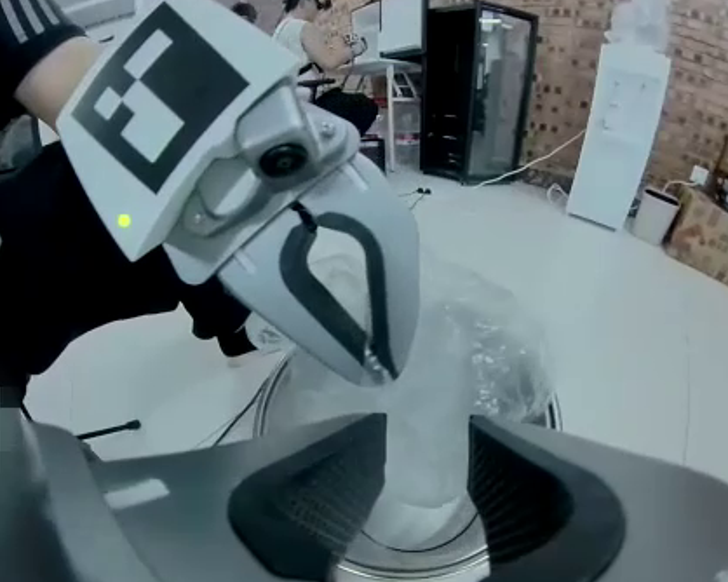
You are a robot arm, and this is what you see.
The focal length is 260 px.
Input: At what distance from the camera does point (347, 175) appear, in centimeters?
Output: 11.6
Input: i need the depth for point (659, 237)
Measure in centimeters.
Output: 73.4
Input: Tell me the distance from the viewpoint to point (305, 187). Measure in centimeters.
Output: 11.4
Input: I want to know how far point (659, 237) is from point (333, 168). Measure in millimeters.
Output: 1522
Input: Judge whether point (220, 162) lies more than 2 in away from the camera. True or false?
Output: True.
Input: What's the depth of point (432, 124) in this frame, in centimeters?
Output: 149.8
